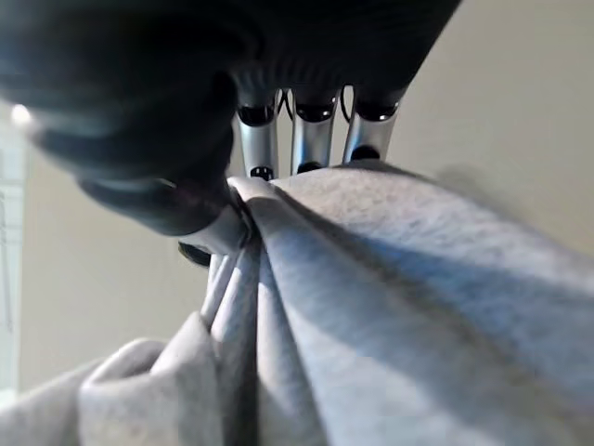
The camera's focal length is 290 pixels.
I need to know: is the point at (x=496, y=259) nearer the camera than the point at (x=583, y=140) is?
Yes
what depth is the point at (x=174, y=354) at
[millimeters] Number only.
65
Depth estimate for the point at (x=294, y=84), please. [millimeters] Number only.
82
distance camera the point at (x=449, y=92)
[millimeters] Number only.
418
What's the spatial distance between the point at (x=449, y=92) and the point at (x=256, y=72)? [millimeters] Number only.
453
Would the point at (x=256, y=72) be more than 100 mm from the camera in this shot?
No
